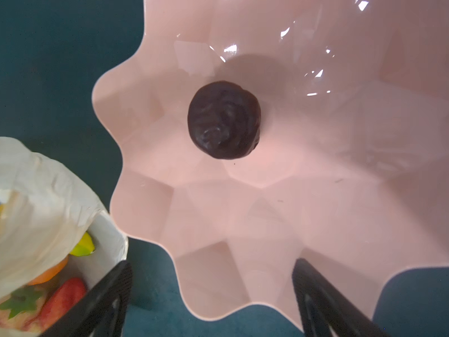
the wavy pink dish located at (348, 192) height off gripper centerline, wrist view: Up by 0.9 cm
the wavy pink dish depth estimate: 14.0 cm
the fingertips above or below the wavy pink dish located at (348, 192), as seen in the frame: Below
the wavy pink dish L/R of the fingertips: Right
